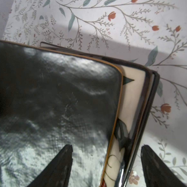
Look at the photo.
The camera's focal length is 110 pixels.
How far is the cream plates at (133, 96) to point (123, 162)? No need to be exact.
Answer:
61 mm
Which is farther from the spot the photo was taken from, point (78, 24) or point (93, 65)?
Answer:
point (78, 24)
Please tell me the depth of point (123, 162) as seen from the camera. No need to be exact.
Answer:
104 mm
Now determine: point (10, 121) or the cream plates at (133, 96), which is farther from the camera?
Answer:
point (10, 121)
